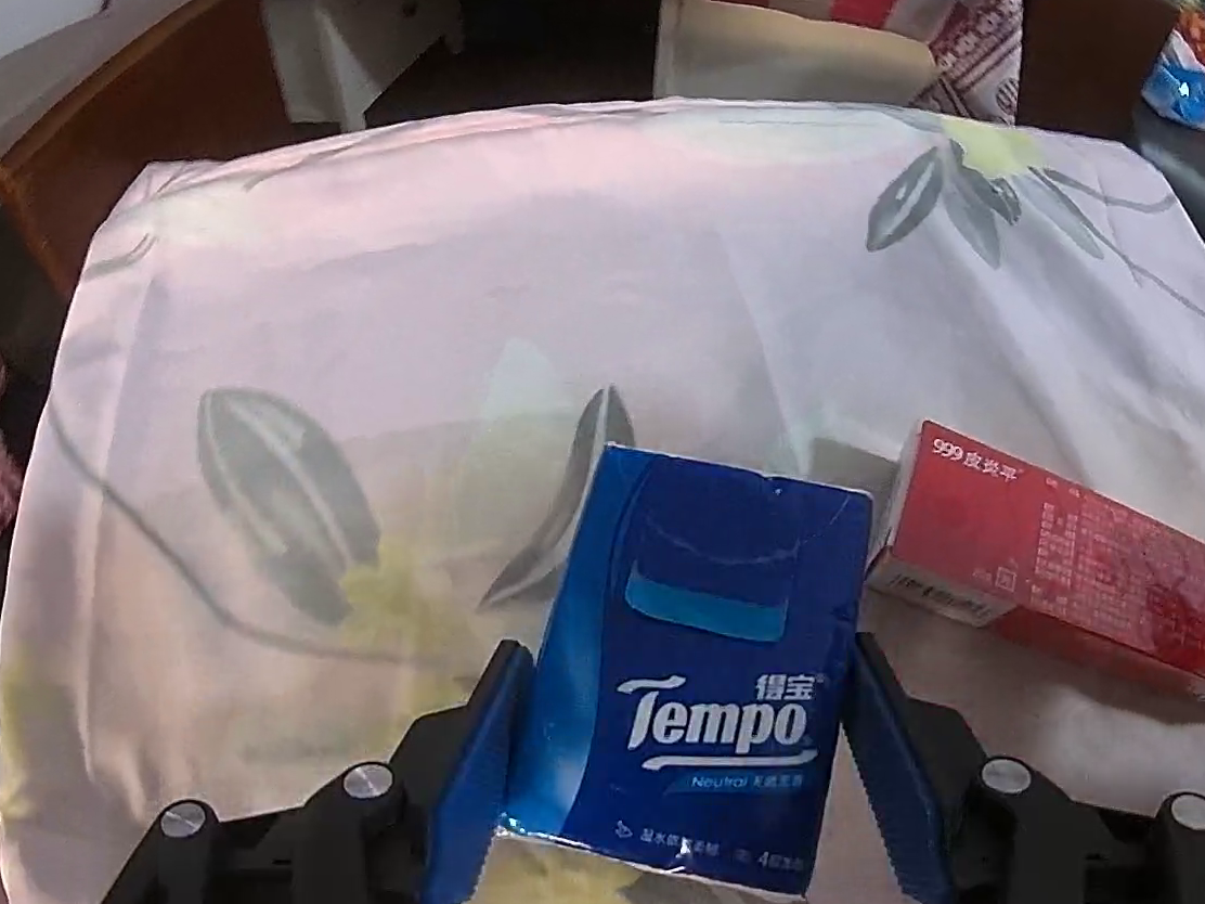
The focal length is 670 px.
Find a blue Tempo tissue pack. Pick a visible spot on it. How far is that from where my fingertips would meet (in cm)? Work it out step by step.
Where the fingertips would meet: pixel (688, 658), depth: about 13.1 cm
Blue Tempo tissue pack: pixel (707, 648), depth: about 10.8 cm
Forward = object depth - fingertip depth = 10.8 - 13.1 = -2.3 cm
Right of the fingertips: about 0.3 cm
Down from the fingertips: about -0.8 cm
Straight-line distance = sqrt(forward^2 + right^2 + down^2) = sqrt((-2.3)^2 + 0.3^2 + (-0.8)^2) = 2.5 cm
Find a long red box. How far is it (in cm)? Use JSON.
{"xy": [1075, 572], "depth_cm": 14.4}
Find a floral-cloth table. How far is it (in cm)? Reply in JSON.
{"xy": [479, 269], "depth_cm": 19.8}
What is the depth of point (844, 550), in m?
0.12
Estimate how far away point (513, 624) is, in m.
0.15
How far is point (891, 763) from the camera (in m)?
0.09
